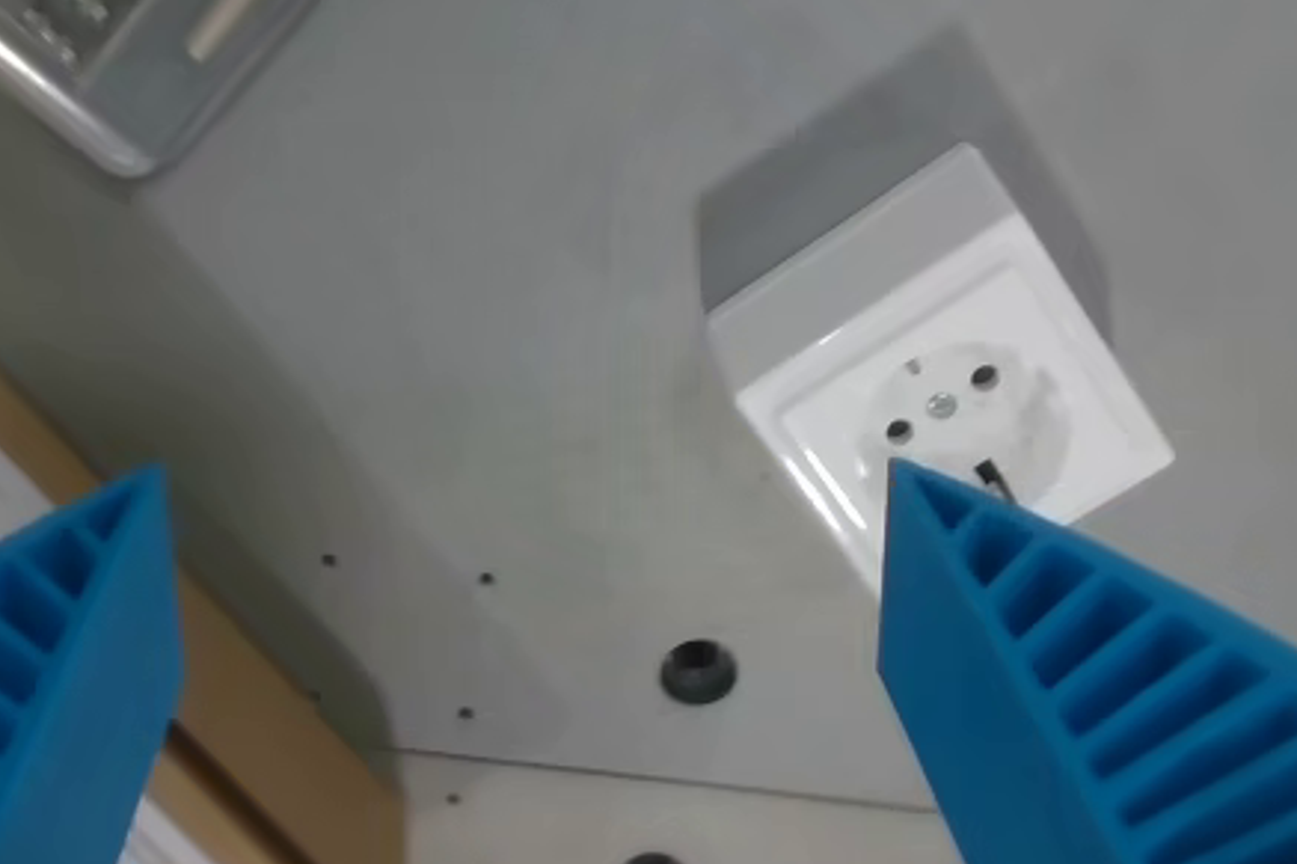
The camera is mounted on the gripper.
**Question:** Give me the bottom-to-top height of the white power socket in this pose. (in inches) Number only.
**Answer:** 1.9

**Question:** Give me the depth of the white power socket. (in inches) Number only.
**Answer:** 13.0

